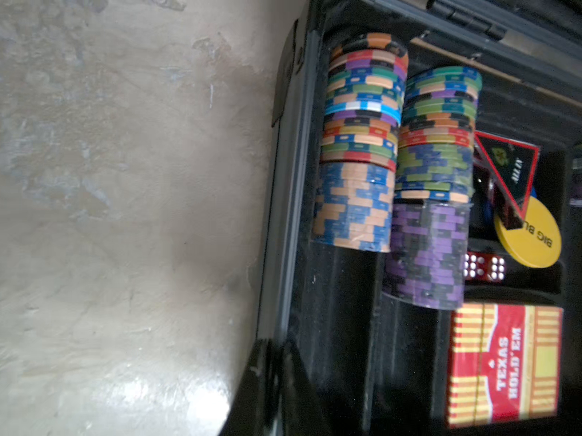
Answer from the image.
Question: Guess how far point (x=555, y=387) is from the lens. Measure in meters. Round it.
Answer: roughly 0.16 meters

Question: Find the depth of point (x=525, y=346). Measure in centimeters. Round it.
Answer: roughly 16 centimeters

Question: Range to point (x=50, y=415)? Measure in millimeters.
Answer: roughly 106 millimeters

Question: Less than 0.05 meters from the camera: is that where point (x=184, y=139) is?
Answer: no

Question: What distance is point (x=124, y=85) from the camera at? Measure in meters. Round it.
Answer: roughly 0.11 meters

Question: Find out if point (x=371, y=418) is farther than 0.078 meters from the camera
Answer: yes

